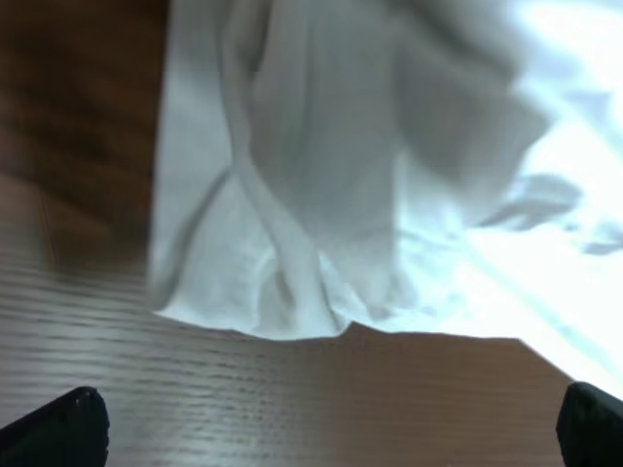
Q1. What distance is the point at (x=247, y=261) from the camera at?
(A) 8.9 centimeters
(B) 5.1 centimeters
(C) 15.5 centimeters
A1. (C) 15.5 centimeters

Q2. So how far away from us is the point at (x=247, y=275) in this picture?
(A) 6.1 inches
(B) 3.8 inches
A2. (A) 6.1 inches

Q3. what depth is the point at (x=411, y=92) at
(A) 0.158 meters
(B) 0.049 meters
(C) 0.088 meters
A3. (A) 0.158 meters

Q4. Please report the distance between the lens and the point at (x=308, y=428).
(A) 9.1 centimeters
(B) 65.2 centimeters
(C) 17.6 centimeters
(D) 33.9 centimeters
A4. (C) 17.6 centimeters

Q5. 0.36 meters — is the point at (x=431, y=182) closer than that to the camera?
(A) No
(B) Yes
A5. (B) Yes

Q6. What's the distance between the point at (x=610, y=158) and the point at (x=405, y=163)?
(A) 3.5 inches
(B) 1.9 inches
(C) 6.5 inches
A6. (A) 3.5 inches

